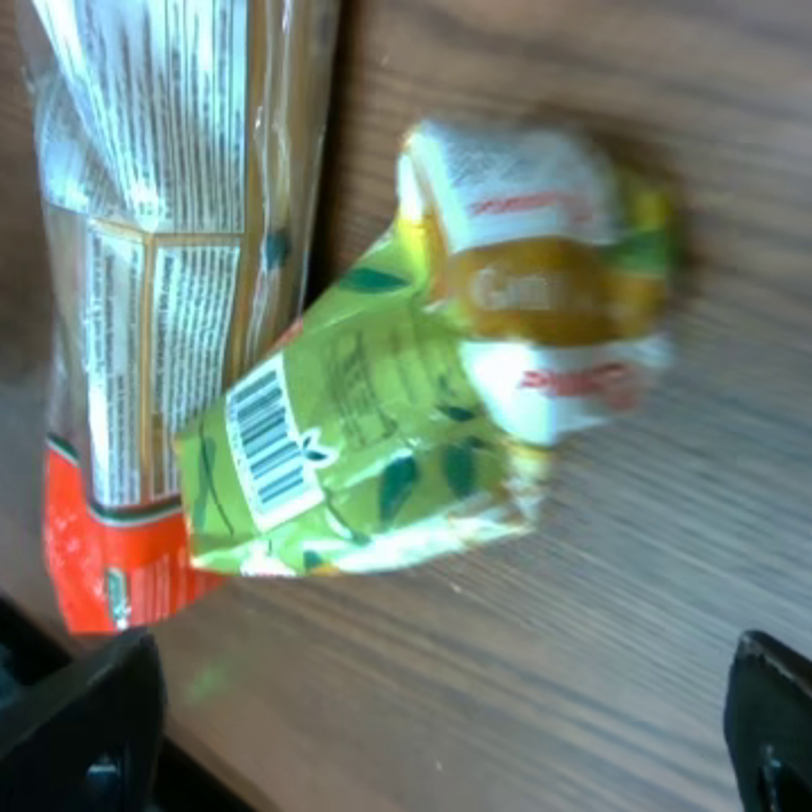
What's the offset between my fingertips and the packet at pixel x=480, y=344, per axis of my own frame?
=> 6 mm to the right, 32 mm up and 34 mm forward
